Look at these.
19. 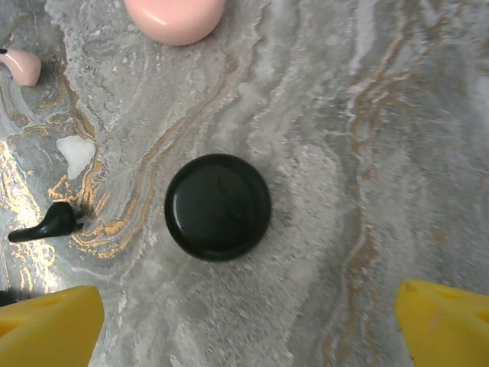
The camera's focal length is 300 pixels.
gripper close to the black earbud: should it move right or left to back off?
Right.
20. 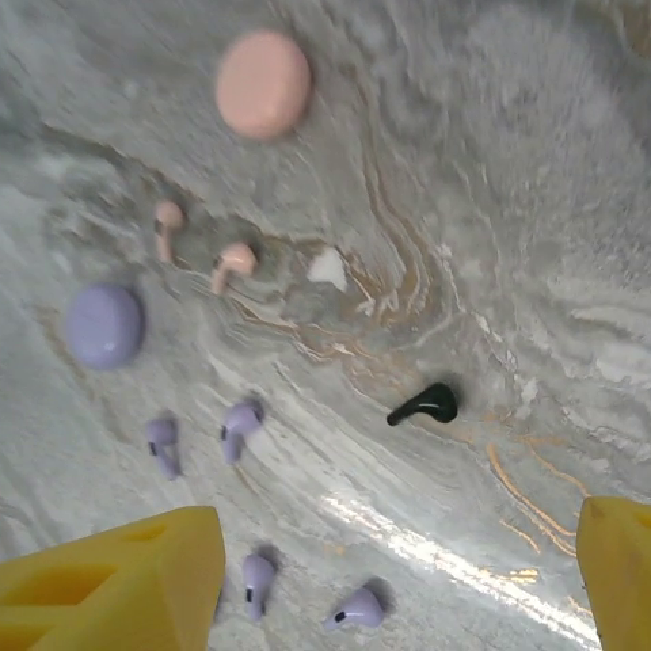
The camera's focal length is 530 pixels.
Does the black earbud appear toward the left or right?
Right.
